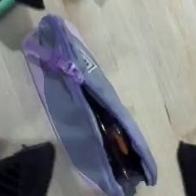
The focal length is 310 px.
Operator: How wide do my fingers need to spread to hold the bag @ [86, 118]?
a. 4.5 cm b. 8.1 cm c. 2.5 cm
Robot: b.
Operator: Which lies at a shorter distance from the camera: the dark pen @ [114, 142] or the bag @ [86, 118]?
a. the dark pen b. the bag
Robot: b.
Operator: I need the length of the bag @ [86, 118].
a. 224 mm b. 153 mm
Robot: a.
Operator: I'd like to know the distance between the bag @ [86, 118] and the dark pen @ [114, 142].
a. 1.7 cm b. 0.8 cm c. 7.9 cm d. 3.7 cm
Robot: c.
